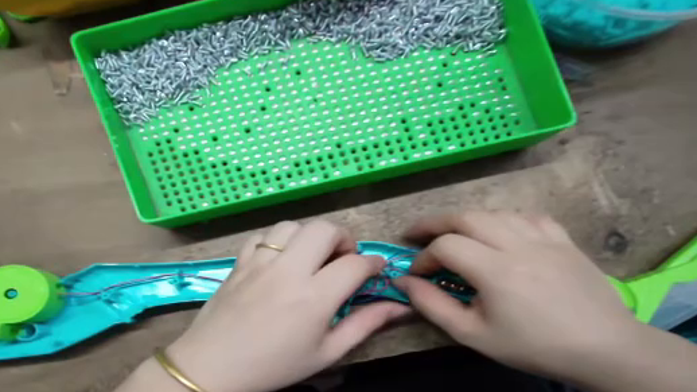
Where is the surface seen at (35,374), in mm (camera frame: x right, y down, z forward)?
(-201, 145, 227)

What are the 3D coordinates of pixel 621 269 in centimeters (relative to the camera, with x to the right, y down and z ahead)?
(16.5, 6.1, 28.6)

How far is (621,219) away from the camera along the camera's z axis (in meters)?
0.297

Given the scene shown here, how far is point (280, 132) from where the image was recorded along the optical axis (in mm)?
284

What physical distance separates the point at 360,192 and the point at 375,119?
0.183 feet

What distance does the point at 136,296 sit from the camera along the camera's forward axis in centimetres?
23.9

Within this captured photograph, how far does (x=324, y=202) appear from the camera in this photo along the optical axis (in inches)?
11.04

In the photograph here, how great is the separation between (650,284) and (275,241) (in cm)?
20.7

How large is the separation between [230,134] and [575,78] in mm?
206

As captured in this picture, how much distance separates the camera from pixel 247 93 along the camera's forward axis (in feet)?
0.952

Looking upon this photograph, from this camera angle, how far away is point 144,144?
0.274 meters

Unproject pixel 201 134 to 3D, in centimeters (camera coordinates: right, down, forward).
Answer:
(-9.0, -4.8, 27.8)

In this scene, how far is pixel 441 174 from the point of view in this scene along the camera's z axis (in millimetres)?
295

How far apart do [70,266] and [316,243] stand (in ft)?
0.561

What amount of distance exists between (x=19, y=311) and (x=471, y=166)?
294mm

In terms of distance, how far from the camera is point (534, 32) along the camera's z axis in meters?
0.286

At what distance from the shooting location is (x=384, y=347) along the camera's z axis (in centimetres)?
25.4
